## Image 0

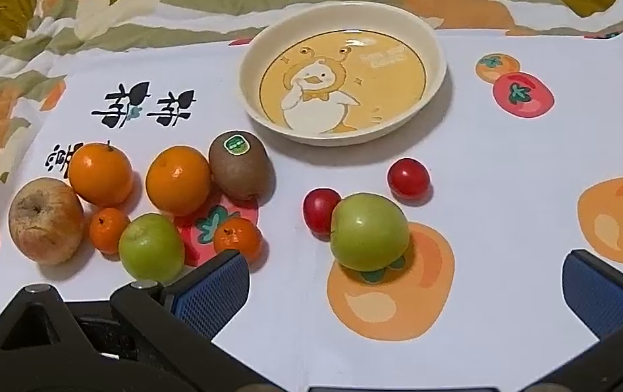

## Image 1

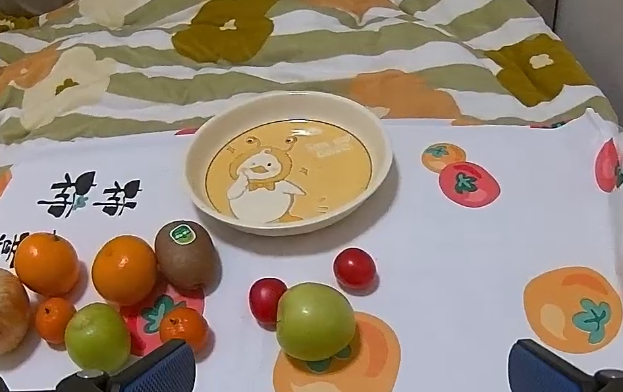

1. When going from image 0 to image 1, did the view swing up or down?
up
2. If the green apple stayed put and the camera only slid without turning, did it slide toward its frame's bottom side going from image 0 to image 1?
no
